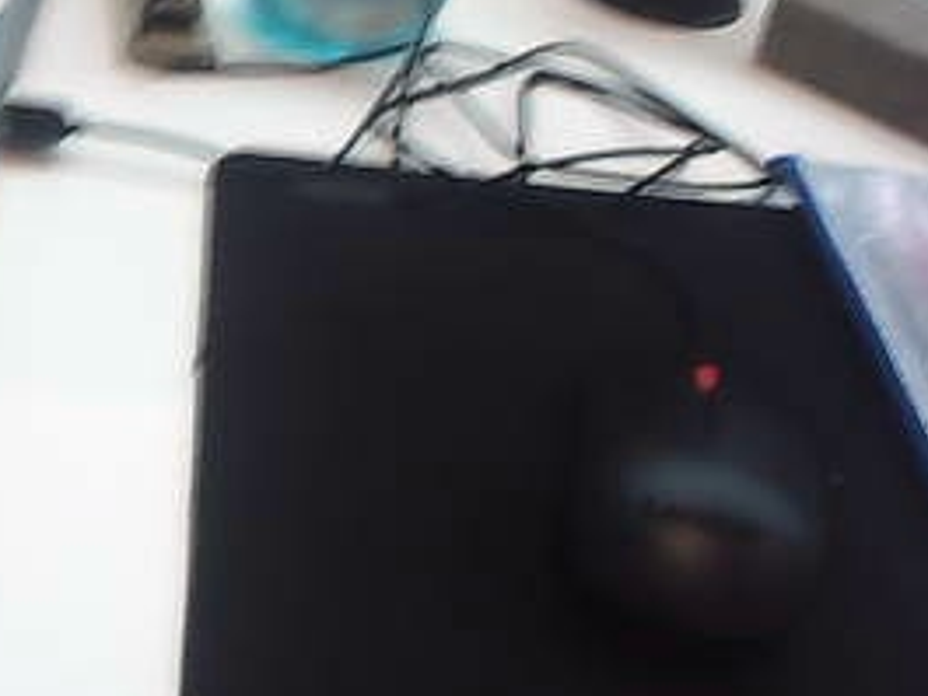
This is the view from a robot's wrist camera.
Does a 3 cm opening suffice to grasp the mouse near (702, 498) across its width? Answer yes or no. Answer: no
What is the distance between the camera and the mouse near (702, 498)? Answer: Roughly 37.1 cm.
